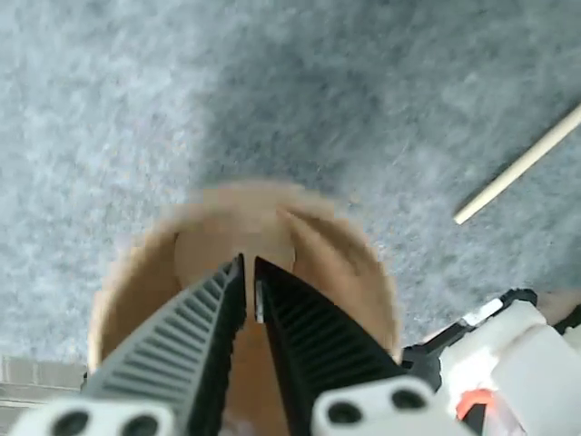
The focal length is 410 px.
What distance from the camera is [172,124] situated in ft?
0.499

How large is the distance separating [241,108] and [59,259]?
0.099 metres

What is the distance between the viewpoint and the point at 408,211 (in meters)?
0.185

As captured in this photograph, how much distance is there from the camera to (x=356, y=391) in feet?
0.250

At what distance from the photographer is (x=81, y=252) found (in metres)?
0.172

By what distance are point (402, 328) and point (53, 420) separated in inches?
7.23

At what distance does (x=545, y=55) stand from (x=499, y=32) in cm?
2.3

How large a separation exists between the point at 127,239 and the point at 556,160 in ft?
0.627

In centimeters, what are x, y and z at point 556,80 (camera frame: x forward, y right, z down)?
(16.6, 10.8, -5.7)

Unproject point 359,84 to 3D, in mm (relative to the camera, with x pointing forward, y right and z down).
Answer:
(155, 26, -52)

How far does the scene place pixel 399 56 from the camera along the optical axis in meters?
0.152

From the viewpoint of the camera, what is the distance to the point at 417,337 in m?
0.225

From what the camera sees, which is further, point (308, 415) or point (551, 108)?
point (551, 108)

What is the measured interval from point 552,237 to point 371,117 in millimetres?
119

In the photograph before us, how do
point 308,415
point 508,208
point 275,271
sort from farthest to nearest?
1. point 508,208
2. point 275,271
3. point 308,415

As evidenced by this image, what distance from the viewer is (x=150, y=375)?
8.4cm

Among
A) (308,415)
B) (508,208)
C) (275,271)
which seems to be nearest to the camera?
(308,415)

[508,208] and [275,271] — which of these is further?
[508,208]

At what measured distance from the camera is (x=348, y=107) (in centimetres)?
15.9

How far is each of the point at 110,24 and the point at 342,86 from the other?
0.082 meters

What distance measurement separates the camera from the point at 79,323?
0.624ft

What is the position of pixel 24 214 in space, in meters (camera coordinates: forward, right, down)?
(0.161, -0.103, -0.003)
